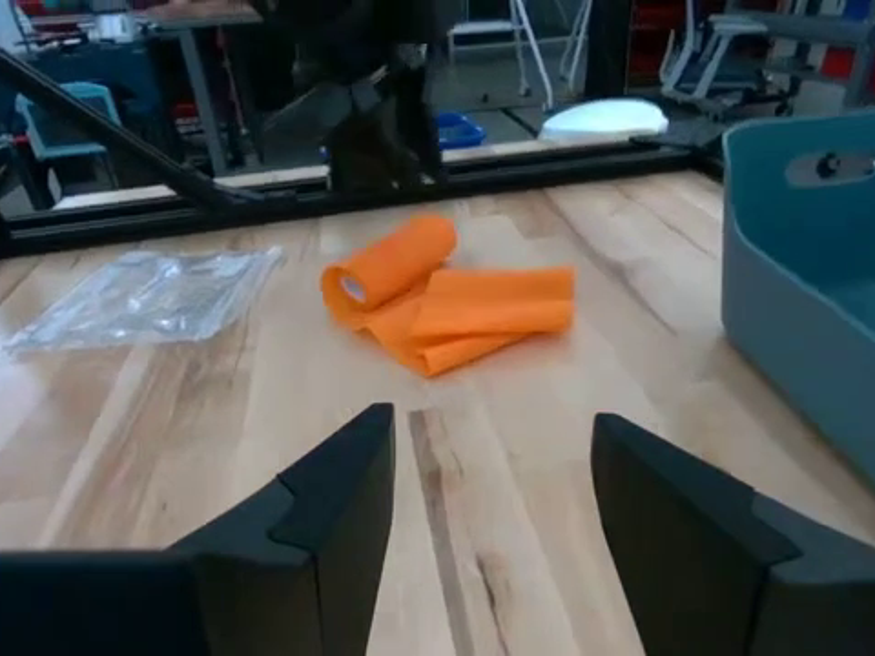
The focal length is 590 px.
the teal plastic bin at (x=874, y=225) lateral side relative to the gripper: right
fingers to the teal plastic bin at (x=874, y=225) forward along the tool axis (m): 0.279
